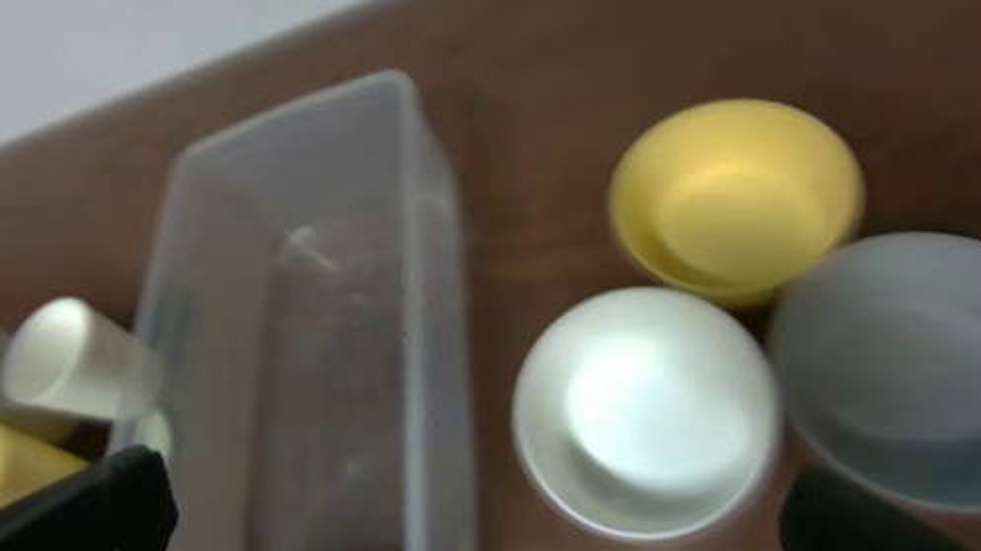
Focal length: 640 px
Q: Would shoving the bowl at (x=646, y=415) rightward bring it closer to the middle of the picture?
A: no
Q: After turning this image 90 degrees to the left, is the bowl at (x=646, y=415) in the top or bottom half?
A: top
